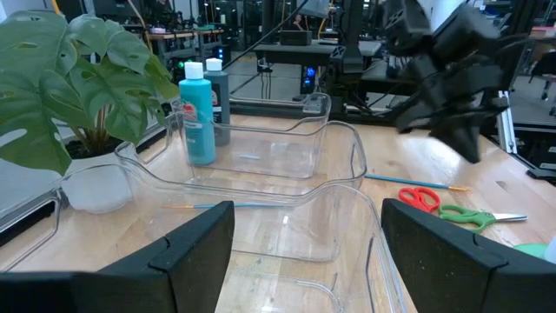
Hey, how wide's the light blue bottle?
0.045 m
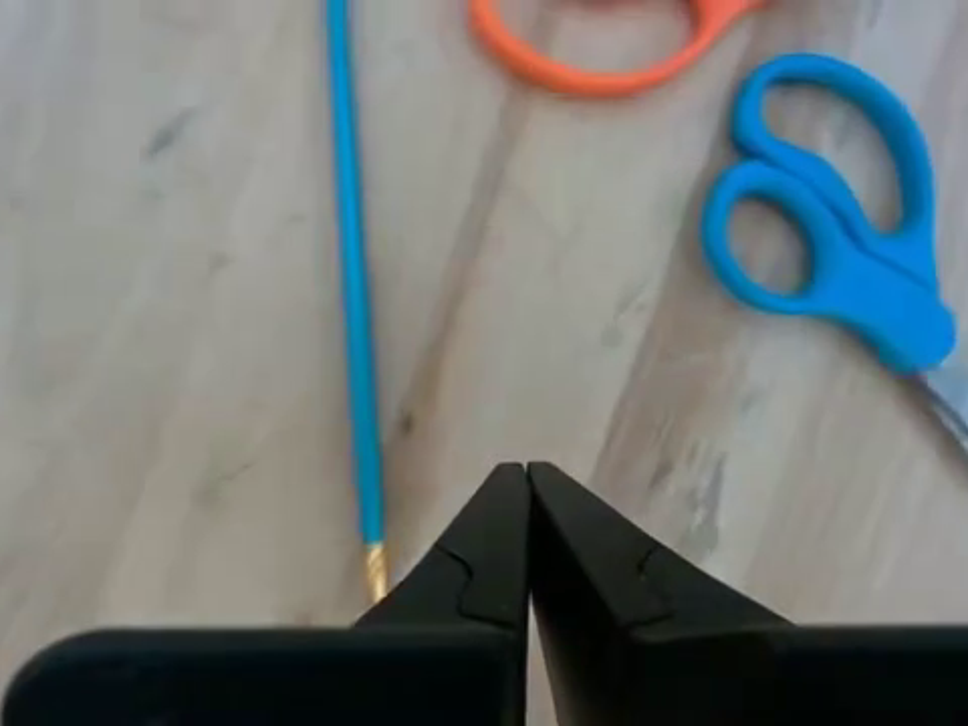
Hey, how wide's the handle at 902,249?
0.028 m
